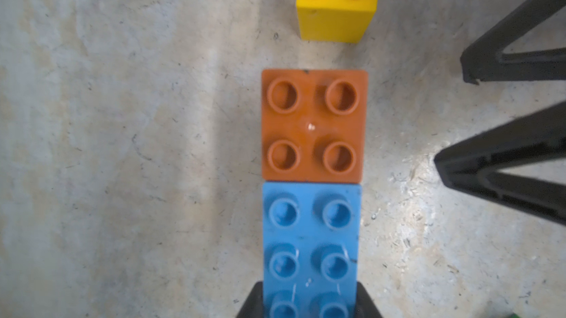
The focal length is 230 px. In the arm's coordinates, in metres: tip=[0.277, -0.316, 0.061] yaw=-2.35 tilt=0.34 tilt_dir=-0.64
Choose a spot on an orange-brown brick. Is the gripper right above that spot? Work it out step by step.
Orange-brown brick: pixel (315, 125)
Going straight down, the gripper lands at: (300, 285)
Offset right in the image ≈ 0.006 m
Offset up in the image ≈ 0.062 m
Image right, in the arm's axes = (cos(yaw), sin(yaw)) = (cos(-2.35), sin(-2.35)) = (-0.703, -0.711)
Image up, in the arm's axes = (-sin(yaw), cos(yaw)) = (0.711, -0.703)
Move = offset right × image right + offset up × image up = 0.006 × (-0.703, -0.711) + 0.062 × (0.711, -0.703) = (0.040, -0.048) m
Target = tip + move = (0.277, -0.316) + (0.040, -0.048) = (0.317, -0.364) m
Length of the move = √(0.040² + (-0.048)²) = 0.062 m
Lined up (within 0.02 m)? 0.062 ≥ 0.02, so no
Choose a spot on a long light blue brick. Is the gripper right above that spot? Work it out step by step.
Long light blue brick: pixel (311, 246)
Going straight down, the gripper lands at: (300, 285)
Offset right in the image ≈ 0.005 m
Offset up in the image ≈ 0.029 m
Image right, in the arm's axes = (cos(yaw), sin(yaw)) = (cos(-2.35), sin(-2.35)) = (-0.703, -0.711)
Image up, in the arm's axes = (-sin(yaw), cos(yaw)) = (0.711, -0.703)
Move = offset right × image right + offset up × image up = 0.005 × (-0.703, -0.711) + 0.029 × (0.711, -0.703) = (0.017, -0.024) m
Target = tip + move = (0.277, -0.316) + (0.017, -0.024) = (0.294, -0.340) m
Length of the move = √(0.017² + (-0.024)²) = 0.029 m
Lined up (within 0.02 m)? 0.029 ≥ 0.02, so no
